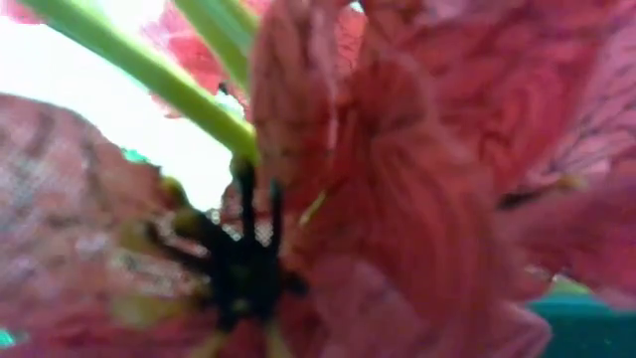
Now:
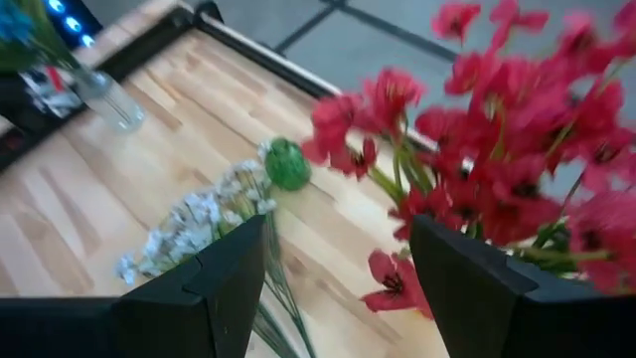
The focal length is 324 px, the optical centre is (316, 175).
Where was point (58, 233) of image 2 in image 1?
out of view
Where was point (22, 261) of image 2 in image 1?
out of view
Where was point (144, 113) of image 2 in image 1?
out of view
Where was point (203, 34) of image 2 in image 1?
out of view
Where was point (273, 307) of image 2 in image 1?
out of view
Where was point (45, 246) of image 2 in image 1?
out of view
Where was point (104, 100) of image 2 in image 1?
out of view
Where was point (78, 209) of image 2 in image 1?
out of view
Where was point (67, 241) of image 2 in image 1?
out of view
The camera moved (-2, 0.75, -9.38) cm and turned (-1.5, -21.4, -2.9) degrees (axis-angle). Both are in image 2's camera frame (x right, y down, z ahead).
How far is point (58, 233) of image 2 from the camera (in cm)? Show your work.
Same point in image 1: out of view, so can't triangulate
Estimated depth ≈ 51.6 cm
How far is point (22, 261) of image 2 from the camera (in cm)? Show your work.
Same point in image 1: out of view, so can't triangulate
Estimated depth ≈ 50.0 cm
